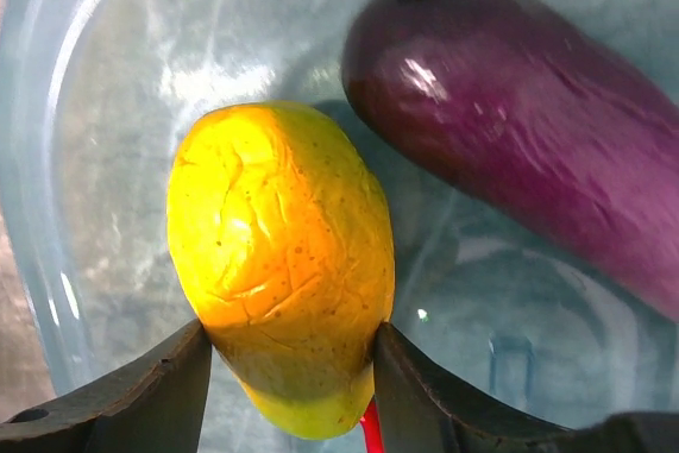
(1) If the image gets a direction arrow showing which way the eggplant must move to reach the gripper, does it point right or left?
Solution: left
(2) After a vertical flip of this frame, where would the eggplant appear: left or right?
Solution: right
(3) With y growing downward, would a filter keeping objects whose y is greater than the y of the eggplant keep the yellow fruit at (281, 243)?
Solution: yes
